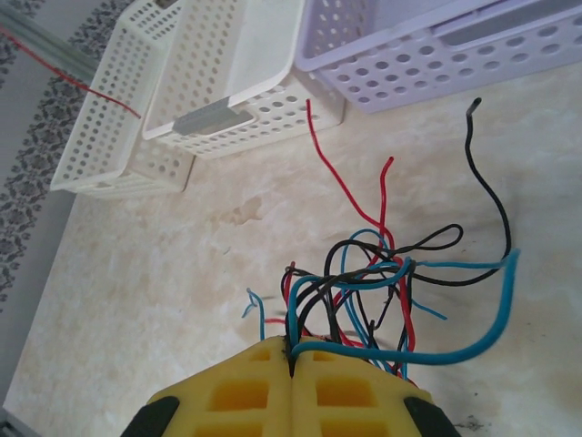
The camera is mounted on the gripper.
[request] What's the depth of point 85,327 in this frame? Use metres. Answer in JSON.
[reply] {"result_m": 0.494}
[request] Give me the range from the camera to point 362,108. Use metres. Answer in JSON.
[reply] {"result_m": 0.289}
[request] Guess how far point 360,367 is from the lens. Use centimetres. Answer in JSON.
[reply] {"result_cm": 7.5}
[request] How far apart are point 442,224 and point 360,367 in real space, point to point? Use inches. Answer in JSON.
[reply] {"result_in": 7.0}
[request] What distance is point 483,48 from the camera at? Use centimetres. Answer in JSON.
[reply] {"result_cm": 20.8}
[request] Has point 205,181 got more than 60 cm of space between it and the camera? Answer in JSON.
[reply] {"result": false}
